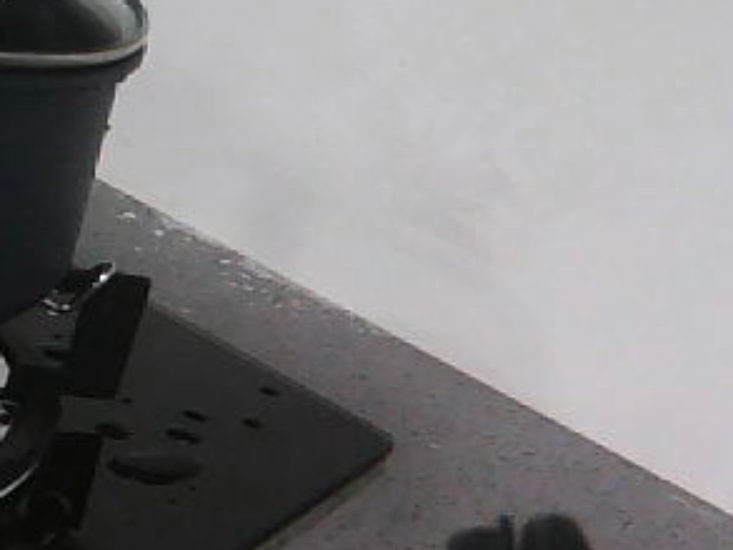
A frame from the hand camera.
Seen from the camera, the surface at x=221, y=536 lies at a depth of 415 mm.
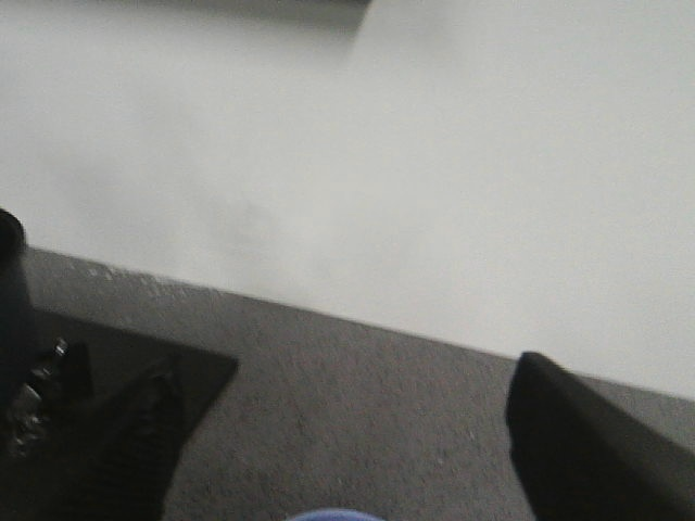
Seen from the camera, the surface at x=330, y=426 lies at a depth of 407 mm.
